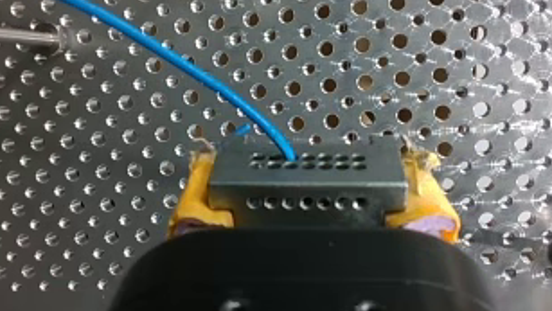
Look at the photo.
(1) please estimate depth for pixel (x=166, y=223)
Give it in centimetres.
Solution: 32.8 cm
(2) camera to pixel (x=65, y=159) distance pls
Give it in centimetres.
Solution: 33.5 cm
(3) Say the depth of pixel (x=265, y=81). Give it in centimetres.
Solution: 30.2 cm
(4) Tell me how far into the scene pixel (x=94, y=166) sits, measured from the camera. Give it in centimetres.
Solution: 33.2 cm
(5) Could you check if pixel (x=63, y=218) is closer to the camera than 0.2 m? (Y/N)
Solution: N
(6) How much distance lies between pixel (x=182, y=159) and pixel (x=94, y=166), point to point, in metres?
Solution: 0.056 m
